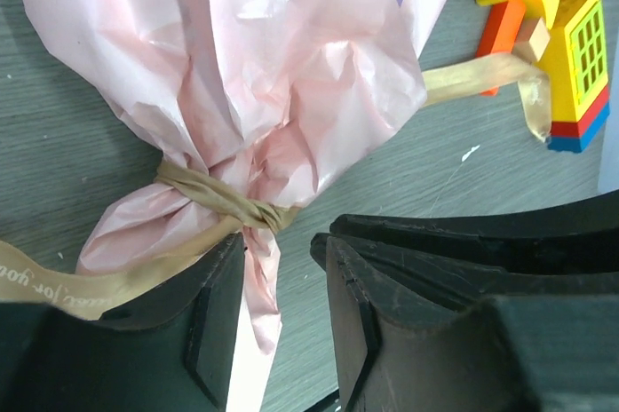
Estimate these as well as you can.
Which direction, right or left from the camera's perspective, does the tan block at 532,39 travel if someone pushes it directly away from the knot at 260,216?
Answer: right
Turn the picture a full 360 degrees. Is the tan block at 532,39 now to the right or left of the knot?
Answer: right
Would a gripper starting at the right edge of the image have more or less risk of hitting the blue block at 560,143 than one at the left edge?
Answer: more
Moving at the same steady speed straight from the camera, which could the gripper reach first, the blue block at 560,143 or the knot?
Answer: the knot
